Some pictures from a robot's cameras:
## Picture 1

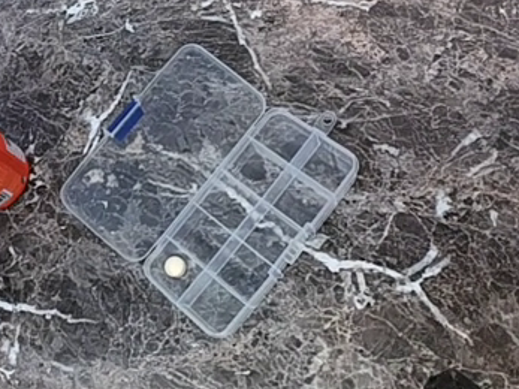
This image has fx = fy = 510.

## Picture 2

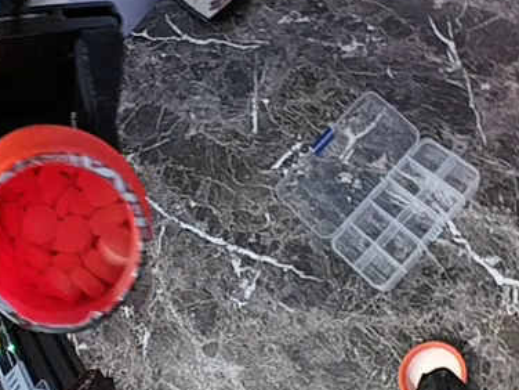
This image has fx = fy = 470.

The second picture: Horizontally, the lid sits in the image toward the right.
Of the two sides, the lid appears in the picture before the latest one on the left.
